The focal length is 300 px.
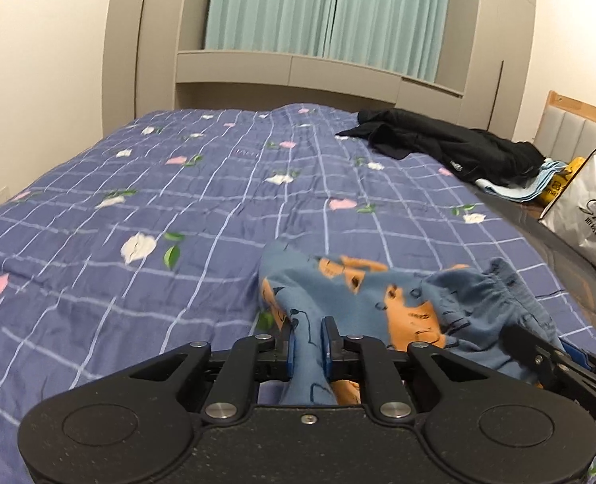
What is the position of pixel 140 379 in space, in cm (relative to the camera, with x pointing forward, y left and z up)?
(6.5, 4.3, -3.6)

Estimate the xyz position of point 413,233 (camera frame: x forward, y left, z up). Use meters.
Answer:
(0.367, -0.150, 0.012)

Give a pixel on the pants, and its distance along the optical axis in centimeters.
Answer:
(368, 292), 22.2 centimeters

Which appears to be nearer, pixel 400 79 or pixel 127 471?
pixel 127 471

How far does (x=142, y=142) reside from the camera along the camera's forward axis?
67.1cm

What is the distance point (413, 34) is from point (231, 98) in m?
1.448

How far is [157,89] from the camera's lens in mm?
1504

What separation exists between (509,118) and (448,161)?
4.883ft

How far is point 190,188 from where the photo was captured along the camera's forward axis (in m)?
0.439

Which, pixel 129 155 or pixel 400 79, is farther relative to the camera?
pixel 400 79

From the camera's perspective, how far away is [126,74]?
1.417 m

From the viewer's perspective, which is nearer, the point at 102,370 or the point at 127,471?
the point at 127,471

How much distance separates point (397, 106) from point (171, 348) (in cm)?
185.4

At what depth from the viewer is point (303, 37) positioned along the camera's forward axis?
1.770 m

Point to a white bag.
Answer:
(587, 205)

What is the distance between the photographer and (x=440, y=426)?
0.048m

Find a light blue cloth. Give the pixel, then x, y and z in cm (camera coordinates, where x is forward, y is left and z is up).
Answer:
(516,191), at (78.6, -72.4, 17.8)

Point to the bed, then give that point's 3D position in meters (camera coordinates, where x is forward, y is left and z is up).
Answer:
(106, 226), at (0.321, 0.243, 0.022)

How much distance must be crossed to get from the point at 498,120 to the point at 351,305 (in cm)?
220.9

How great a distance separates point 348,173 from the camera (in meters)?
0.537

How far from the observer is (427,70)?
1.880 m
